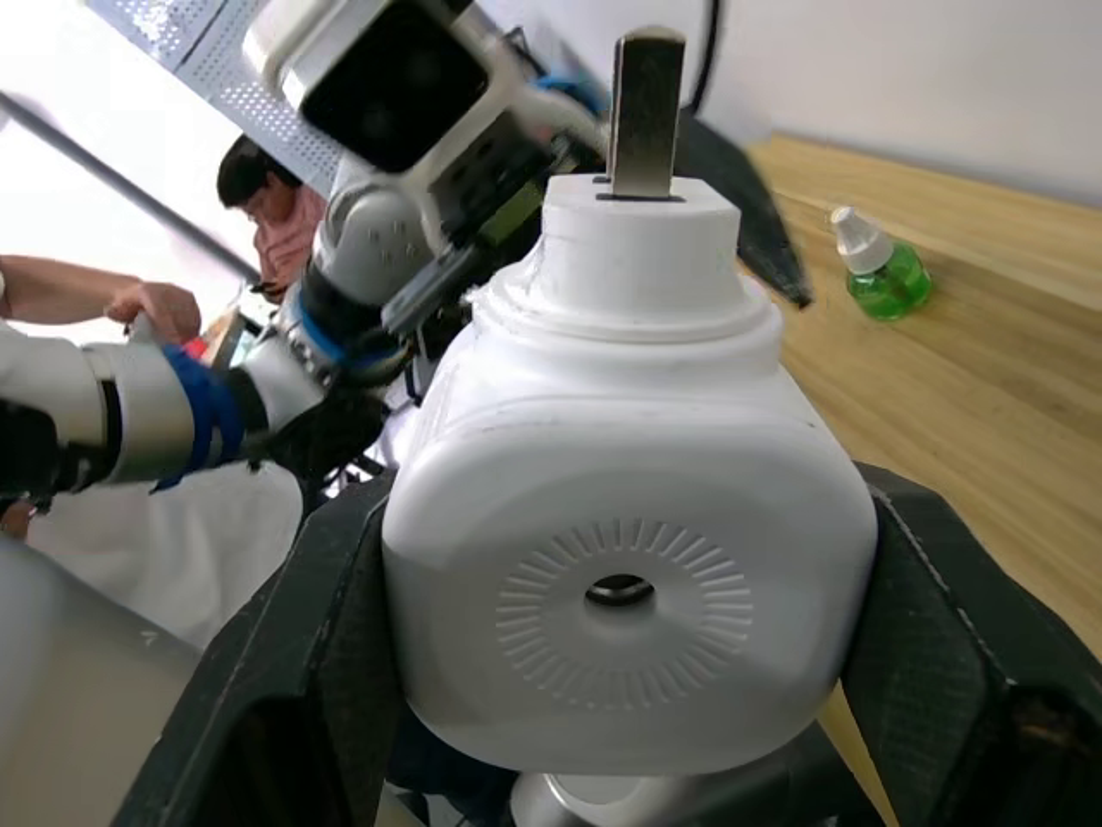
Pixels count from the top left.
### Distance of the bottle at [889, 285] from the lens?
43.8cm

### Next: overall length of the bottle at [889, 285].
8.2cm

